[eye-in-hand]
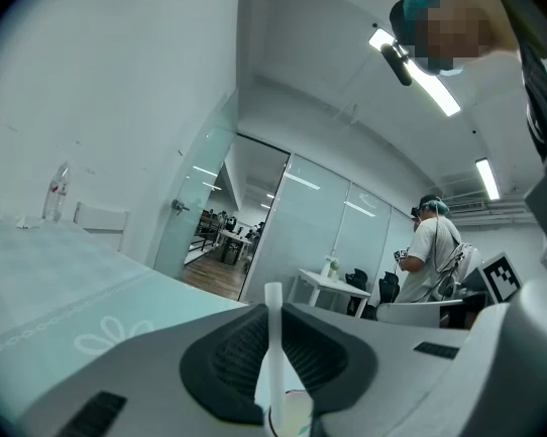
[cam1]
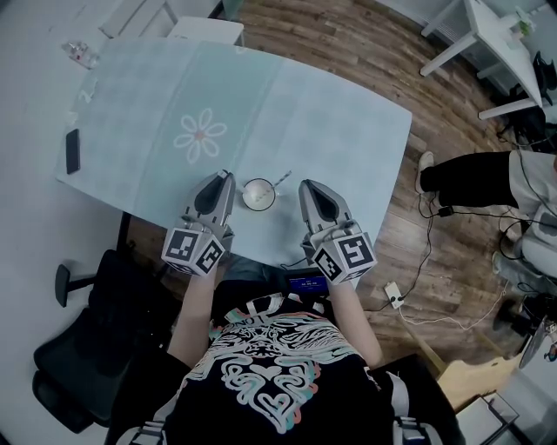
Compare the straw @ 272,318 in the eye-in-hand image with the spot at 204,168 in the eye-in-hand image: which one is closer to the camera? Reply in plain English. Pretty sure it's the straw @ 272,318 in the eye-in-hand image.
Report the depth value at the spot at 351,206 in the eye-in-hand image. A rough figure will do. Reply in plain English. Somewhere near 2.3 m.
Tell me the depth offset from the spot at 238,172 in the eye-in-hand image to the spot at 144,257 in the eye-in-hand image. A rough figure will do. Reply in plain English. That's about -2.4 m.
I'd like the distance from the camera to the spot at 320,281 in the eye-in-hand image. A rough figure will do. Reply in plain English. Roughly 1.5 m.
